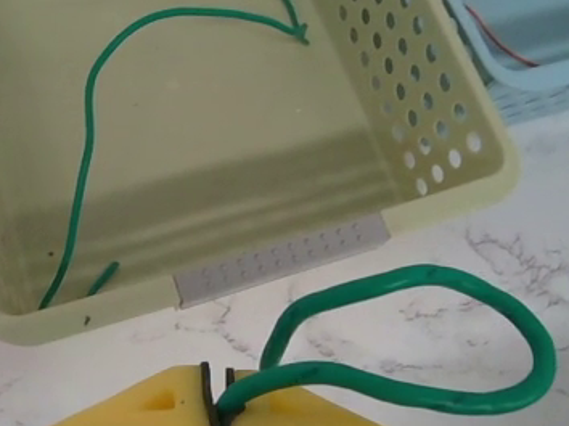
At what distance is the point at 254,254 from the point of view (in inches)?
8.57

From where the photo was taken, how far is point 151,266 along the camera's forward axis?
0.290 m

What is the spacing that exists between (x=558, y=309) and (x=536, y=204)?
5.6 centimetres

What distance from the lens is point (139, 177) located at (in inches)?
11.89

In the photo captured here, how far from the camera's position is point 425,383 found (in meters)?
0.303

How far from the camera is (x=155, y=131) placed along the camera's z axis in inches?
12.30

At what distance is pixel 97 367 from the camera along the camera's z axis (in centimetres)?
27.1

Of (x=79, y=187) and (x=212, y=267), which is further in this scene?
(x=79, y=187)

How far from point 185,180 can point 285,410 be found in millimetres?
236

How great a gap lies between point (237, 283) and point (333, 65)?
177 millimetres

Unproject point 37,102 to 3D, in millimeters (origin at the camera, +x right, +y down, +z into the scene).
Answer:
(-123, -56, 302)

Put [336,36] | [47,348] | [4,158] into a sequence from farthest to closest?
[336,36]
[4,158]
[47,348]

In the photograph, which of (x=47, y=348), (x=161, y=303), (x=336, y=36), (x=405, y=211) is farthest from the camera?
(x=336, y=36)

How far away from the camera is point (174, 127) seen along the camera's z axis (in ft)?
1.034

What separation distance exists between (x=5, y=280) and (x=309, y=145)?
0.543 ft

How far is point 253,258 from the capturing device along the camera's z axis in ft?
0.712

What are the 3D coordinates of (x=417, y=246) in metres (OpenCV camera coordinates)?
(0.066, 0.017, 0.326)

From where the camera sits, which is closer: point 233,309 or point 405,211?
point 405,211

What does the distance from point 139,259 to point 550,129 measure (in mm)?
242

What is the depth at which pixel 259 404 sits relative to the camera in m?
0.081

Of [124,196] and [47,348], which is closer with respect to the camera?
[47,348]

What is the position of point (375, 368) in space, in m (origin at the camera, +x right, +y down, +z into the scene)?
(0.042, 0.073, 0.299)

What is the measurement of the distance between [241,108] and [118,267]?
106mm
